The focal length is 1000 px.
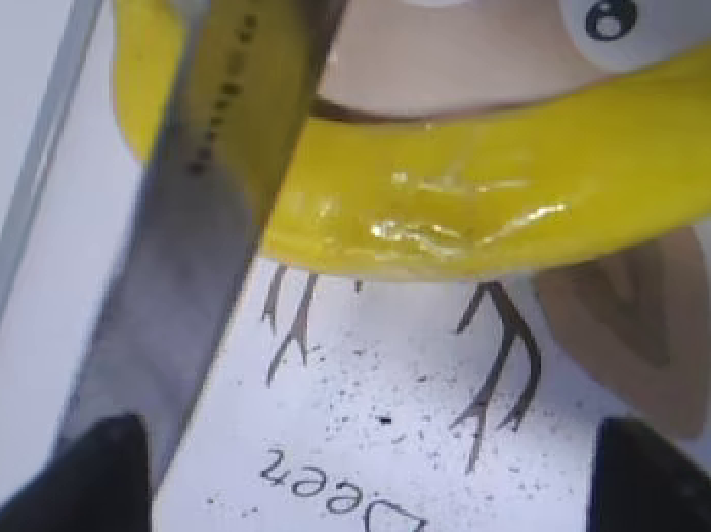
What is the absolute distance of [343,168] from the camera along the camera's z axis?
0.211m

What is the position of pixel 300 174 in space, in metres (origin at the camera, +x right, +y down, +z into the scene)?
(-0.012, -0.019, 0.213)

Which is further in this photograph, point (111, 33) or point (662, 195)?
point (111, 33)

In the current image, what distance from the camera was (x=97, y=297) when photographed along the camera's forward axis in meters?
0.260

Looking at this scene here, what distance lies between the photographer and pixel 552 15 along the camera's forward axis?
0.742ft

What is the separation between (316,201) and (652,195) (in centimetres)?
6.8

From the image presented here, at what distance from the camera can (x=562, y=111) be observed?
0.655 ft

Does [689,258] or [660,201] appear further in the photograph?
[689,258]

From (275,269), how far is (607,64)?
92mm

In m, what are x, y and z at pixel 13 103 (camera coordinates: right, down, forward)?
(-0.091, -0.043, 0.267)

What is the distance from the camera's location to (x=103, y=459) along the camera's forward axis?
0.105 meters

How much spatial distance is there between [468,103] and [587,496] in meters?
0.094

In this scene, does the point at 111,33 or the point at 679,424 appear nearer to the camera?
the point at 679,424

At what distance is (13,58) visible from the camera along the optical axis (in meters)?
0.266

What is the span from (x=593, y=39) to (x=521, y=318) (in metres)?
0.065

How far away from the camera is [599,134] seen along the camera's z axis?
0.638 feet

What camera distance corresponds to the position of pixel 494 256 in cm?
20.5

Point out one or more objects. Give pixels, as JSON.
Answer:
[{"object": "blade", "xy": [222, 115]}]
